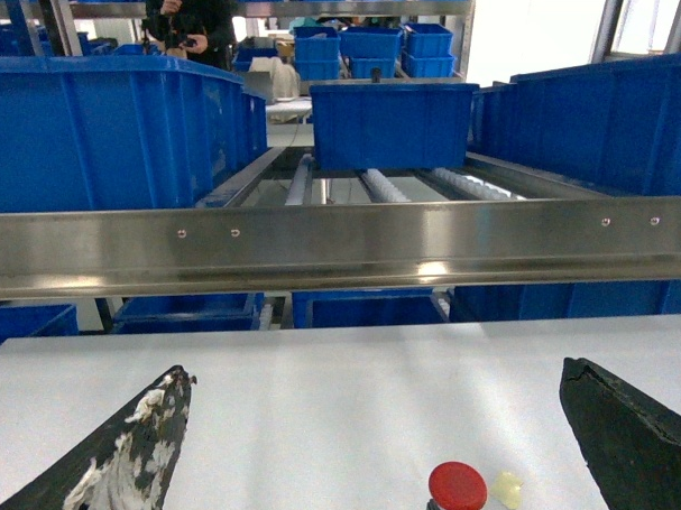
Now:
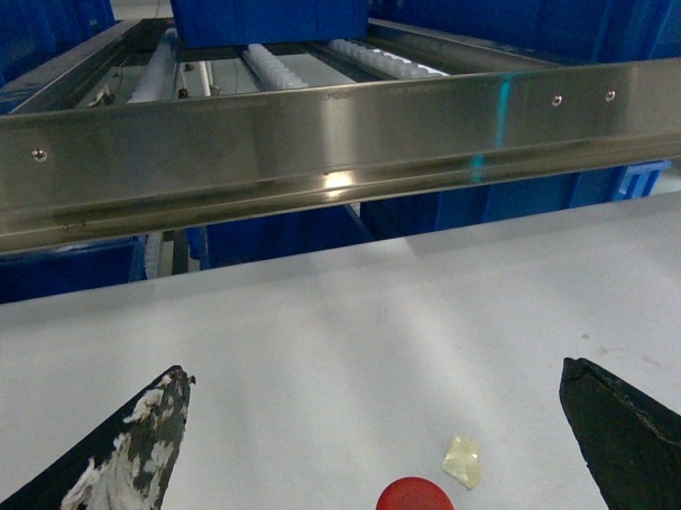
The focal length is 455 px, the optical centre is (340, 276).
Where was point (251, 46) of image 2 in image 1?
[369, 170]
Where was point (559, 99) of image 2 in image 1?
[607, 221]
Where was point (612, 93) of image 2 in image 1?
[656, 219]
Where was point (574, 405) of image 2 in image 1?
on the gripper
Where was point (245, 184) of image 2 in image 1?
[359, 264]
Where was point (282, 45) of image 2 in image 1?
[394, 170]
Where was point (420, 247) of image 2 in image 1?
[491, 331]
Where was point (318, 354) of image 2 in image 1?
[398, 397]
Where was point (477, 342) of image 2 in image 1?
[531, 407]
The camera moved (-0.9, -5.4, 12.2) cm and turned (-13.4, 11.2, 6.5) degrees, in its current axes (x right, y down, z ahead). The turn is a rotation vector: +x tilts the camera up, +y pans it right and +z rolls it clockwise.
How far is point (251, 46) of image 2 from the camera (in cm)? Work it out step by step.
Same point in image 1: (369, 170)
Lens distortion: small
Without the rotation = (369, 170) rotated by (13.4, -11.2, -6.5) degrees = (258, 50)
Parallax in x = 258 - 251 = 7 px, too small to triangulate
Depth ≈ 75.2 cm
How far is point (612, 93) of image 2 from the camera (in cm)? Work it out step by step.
Same point in image 1: (656, 219)
Lens distortion: small
Without the rotation = (656, 219) rotated by (13.4, -11.2, -6.5) degrees = (540, 88)
Parallax in x = 540 - 612 = -72 px
Pixels from centre = 540 - 340 = 200 px
Depth = (focal length * move right - pixels from centre * move ahead) / parallax = (455 * (-0.9) - 200 * 12.2) / (-72) = (-409.5 - 2440) / (-72) = -2849.5 / (-72) = 39.6 cm
